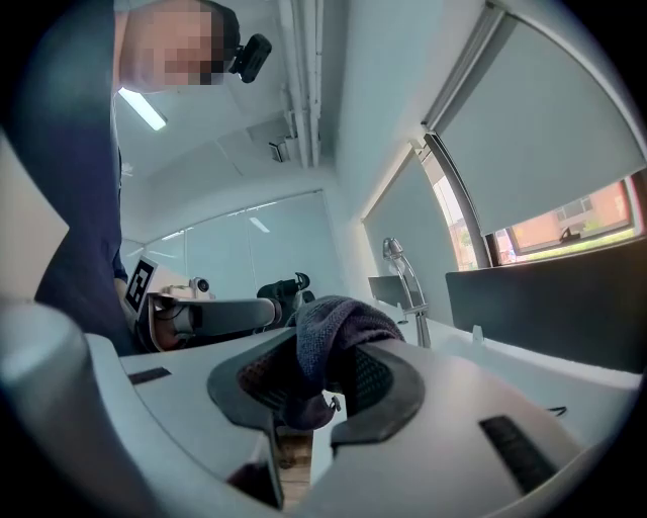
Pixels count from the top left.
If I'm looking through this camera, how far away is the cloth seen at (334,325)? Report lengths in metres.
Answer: Estimated at 0.084 metres.
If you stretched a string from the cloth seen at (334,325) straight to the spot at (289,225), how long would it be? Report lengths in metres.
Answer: roughly 2.155 metres
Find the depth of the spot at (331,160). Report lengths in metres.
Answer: 2.228 metres or so.
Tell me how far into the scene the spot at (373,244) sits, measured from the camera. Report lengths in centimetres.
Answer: Its depth is about 185.8 centimetres.
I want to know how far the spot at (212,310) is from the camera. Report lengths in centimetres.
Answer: Roughly 11.1 centimetres.
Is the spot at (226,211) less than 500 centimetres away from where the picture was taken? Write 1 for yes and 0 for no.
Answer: 1
